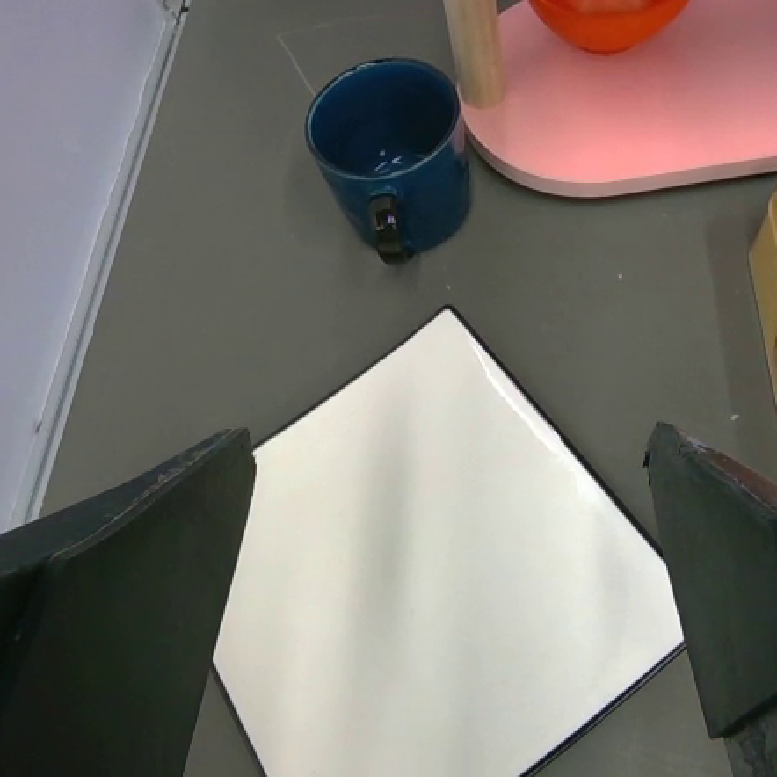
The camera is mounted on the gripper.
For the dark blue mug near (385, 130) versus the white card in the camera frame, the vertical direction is up.
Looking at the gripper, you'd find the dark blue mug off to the left in this shot.
